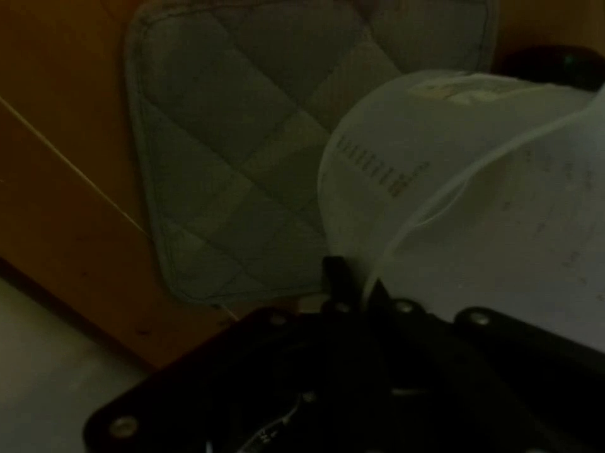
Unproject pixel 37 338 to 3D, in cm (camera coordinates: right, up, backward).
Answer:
(-18.1, -7.7, -30.3)

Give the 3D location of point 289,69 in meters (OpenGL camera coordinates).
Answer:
(-0.007, 0.085, -0.252)

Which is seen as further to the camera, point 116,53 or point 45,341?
point 45,341

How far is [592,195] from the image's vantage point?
0.627 ft

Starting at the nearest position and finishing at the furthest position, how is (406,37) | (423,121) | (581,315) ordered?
(423,121) → (581,315) → (406,37)

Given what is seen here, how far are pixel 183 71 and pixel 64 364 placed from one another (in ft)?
0.724

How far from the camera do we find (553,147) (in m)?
0.195

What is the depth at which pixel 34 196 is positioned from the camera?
10.26 inches

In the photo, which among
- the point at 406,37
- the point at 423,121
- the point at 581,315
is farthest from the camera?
the point at 406,37

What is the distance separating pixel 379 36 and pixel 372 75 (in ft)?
0.067

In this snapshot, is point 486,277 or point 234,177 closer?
point 486,277

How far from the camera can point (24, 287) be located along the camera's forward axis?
302 mm

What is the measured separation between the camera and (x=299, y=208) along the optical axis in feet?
0.995

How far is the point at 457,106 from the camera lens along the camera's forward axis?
0.151 meters

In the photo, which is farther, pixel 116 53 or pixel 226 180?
pixel 226 180

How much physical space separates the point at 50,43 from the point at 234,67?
3.58 inches

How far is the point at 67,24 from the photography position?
0.711 feet

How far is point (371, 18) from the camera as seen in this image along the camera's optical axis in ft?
0.812

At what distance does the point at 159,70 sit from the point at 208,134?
0.141 ft

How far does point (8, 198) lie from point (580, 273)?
0.959 ft

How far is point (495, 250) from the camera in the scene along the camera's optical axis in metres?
0.215

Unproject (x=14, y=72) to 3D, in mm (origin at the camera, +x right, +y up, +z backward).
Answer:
(-145, 78, -223)

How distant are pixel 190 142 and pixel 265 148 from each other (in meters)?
0.044
